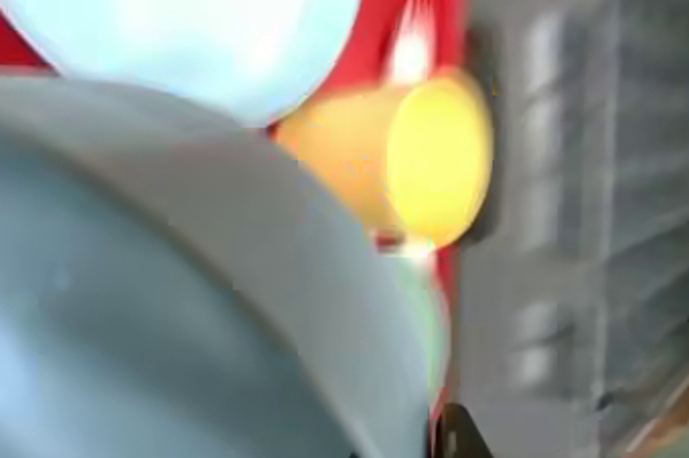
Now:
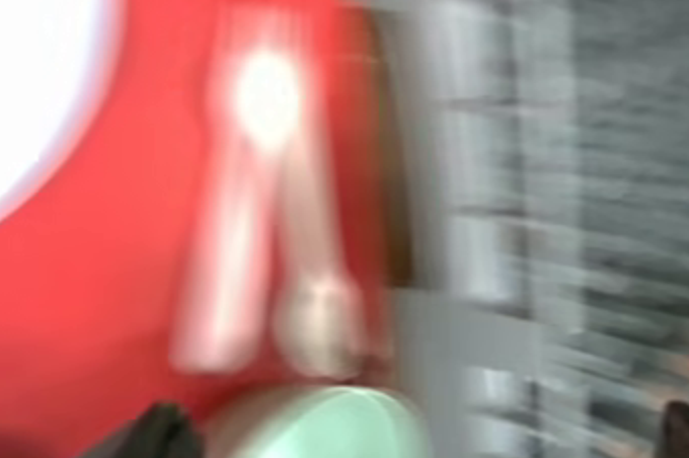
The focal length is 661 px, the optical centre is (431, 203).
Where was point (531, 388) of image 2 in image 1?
[562, 323]
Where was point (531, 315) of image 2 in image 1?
[577, 256]
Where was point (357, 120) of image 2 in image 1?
hidden
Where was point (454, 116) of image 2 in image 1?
[530, 106]
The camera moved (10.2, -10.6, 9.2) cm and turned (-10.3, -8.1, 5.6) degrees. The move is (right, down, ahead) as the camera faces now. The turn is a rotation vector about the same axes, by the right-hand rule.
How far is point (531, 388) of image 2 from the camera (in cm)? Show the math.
Same point in image 1: (562, 323)
Lens distortion: small
Corrected for the turn = (562, 323) rotated by (10.3, 8.1, -5.6) degrees = (666, 187)
Parallax in y = 187 - 388 = -201 px
Pixels from centre = 187 - 203 = -16 px
Depth = (focal length × move down - pixels from centre × move ahead) / parallax = (661 × (-10.6) - (-16) × 9.2) / (-201) = (-7006.6 - (-147.2)) / (-201) = -6859.4 / (-201) = 34.1 cm
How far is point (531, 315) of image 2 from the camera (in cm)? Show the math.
Same point in image 1: (577, 256)
Lens distortion: small
Corrected for the turn = (577, 256) rotated by (10.3, 8.1, -5.6) degrees = (679, 117)
Parallax in y = 117 - 315 = -198 px
Pixels from centre = 117 - 203 = -86 px
Depth = (focal length × move down - pixels from centre × move ahead) / parallax = (661 × (-10.6) - (-86) × 9.2) / (-198) = (-7006.6 - (-791.2)) / (-198) = -6215.4 / (-198) = 31.4 cm
